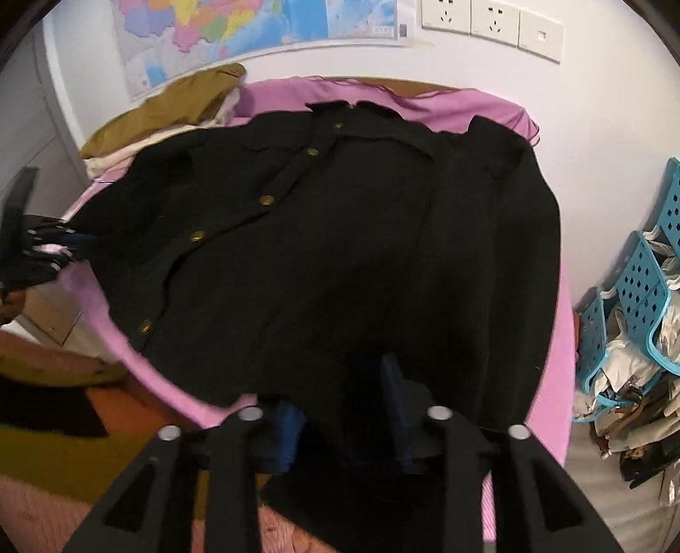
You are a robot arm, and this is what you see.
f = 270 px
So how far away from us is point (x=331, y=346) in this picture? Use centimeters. approx. 14.9cm
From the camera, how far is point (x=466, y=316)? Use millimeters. approx. 146mm
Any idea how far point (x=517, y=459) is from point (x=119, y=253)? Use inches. approx. 13.8in
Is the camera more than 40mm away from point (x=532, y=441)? yes
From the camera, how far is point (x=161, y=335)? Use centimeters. approx. 16.7cm
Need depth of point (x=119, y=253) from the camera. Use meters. approx. 0.228m
